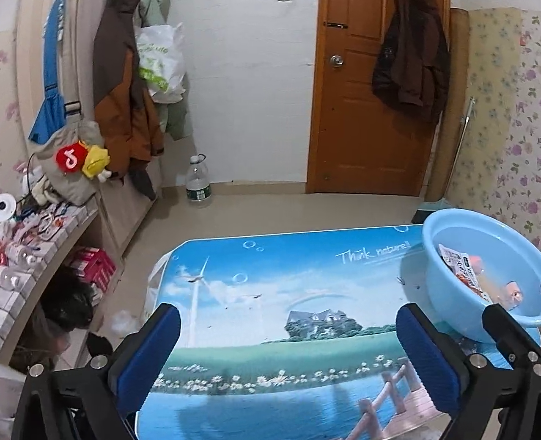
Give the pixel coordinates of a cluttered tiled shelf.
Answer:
(13, 256)

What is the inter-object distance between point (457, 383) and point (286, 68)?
1.566 m

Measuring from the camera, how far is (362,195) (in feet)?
5.780

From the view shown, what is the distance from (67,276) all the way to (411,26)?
6.839 ft

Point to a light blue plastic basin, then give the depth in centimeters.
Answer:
(443, 294), 25.6 centimeters

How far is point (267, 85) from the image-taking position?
1.372m

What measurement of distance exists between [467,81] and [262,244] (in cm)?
171.4

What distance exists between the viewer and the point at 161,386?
0.725 ft

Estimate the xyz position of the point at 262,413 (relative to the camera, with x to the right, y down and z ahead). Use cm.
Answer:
(-1.1, 18.7, 20.2)

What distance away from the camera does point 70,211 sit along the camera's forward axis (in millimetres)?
770

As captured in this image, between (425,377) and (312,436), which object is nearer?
(425,377)

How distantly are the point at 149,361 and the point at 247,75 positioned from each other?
1.540 meters

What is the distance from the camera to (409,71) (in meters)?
1.109

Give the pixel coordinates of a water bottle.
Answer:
[197, 182]

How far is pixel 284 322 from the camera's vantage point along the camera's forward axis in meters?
0.300

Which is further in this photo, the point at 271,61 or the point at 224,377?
the point at 271,61

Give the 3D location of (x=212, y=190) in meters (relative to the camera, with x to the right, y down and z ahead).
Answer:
(-0.388, -0.197, 1.714)

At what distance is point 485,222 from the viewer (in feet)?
1.113

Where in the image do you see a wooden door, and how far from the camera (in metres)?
[348,105], 1.431 metres

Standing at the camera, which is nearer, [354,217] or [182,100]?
[182,100]

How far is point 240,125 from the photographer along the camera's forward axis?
1.506 m
